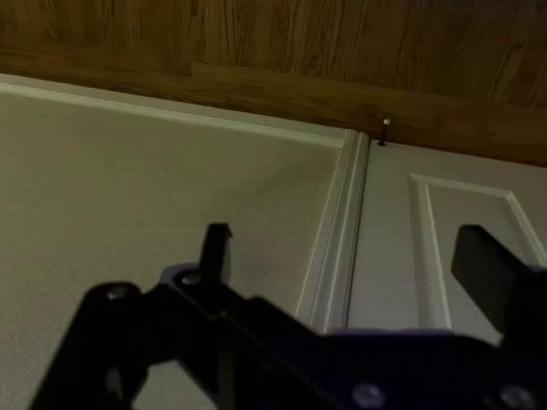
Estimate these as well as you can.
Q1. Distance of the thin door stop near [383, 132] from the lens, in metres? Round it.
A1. 1.25

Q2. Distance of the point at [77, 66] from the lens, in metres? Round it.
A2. 1.42

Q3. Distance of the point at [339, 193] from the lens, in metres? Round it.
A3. 0.93

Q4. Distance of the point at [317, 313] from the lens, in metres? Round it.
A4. 0.60

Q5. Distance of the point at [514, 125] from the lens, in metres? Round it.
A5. 1.19

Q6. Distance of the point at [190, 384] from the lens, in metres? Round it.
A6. 0.50

